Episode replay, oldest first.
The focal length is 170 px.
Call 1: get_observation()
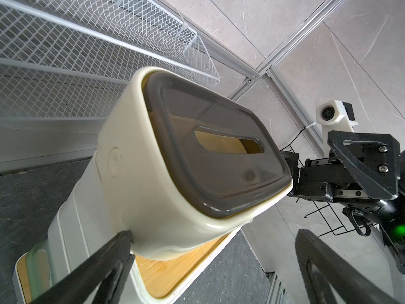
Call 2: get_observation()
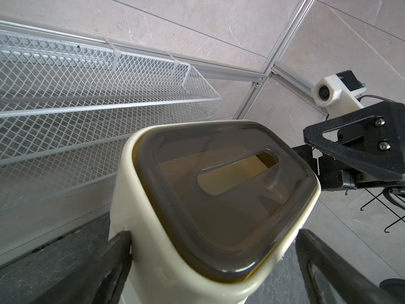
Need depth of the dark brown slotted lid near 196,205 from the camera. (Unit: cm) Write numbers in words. Ten centimetres.
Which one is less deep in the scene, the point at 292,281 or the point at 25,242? The point at 25,242.
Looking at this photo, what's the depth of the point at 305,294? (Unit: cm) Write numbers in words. Fifty-six centimetres.
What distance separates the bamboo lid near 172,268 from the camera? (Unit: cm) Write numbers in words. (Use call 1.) Thirteen centimetres.
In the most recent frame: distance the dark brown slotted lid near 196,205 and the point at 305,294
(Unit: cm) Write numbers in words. Seventy-one centimetres.
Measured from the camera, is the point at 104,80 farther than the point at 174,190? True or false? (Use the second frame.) True.
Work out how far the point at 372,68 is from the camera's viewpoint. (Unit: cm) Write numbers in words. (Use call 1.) Forty-nine centimetres.
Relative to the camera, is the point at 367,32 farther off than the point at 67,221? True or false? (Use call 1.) True.
